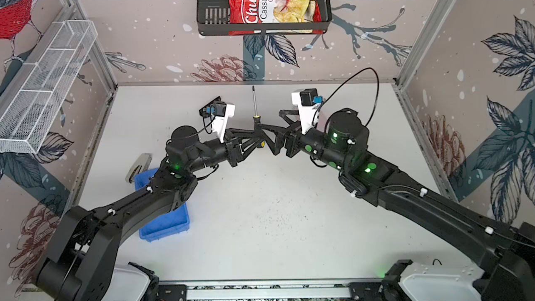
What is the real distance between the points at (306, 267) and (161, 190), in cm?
47.1
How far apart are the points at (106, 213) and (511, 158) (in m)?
0.939
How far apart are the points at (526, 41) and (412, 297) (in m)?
0.634
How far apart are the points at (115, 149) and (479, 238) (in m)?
0.994
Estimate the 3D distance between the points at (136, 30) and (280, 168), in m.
0.695
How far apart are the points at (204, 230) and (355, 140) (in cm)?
52.8
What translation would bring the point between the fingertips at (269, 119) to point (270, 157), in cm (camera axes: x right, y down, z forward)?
-0.3, 8.2, -6.1
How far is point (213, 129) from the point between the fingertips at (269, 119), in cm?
13.4
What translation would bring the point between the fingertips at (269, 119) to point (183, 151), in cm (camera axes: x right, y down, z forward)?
-18.3, 6.1, -11.5
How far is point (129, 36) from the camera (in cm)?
110.7
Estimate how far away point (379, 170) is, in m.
0.569
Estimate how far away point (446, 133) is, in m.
1.008
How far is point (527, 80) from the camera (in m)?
0.712
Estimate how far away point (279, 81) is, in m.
1.273
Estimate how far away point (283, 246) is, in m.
0.834
